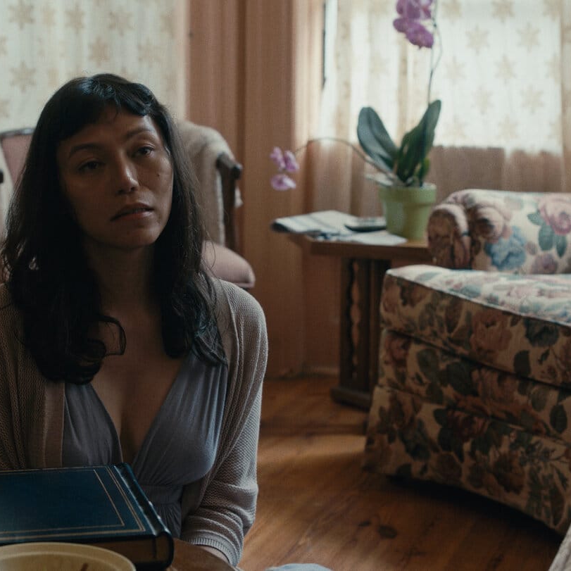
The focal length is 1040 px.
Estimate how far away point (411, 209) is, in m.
3.188
